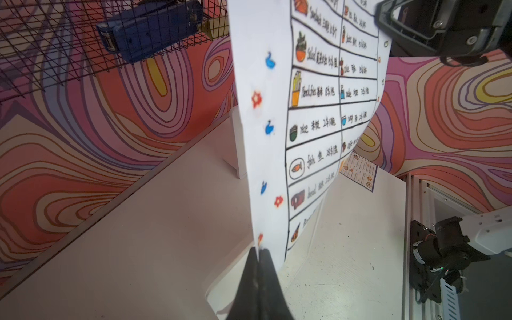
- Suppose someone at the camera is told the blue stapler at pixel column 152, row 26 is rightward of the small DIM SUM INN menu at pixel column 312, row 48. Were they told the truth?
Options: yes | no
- no
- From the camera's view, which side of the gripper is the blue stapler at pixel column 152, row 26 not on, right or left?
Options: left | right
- right
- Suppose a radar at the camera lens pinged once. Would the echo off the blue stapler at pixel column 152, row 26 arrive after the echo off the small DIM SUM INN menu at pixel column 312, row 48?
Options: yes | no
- yes
